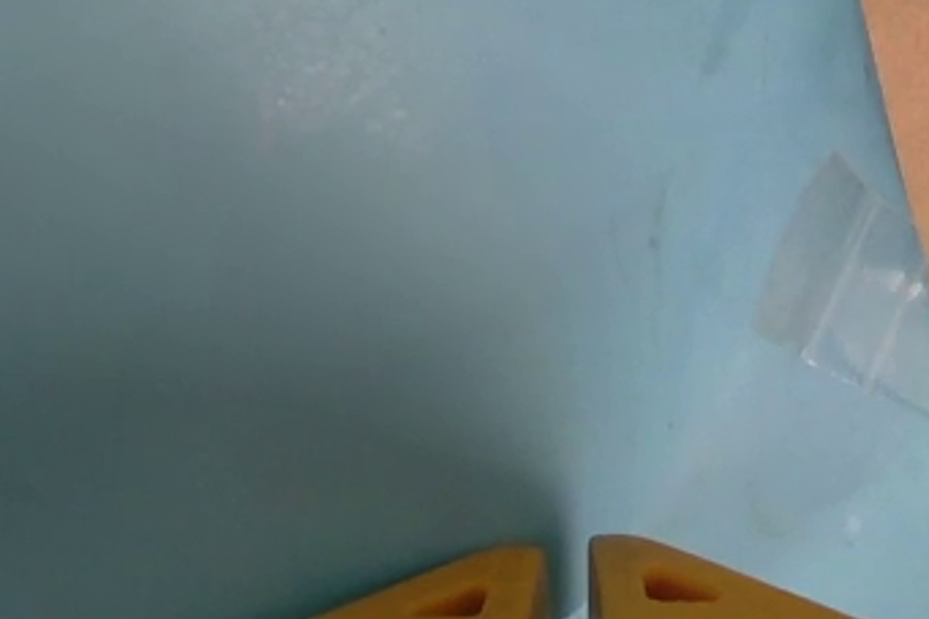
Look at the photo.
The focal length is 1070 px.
Tell me the distance from the camera to the thin sky-blue paper sheet @ (235, 96). No need to be exact. Tell me briefly. Depth: 0.07 meters.
If the end effector should aim straight at the thin sky-blue paper sheet @ (235, 96), what in-plane move is needed? No need to be exact. Tell me briefly. 0.02 meters to the left and 0.05 meters up.
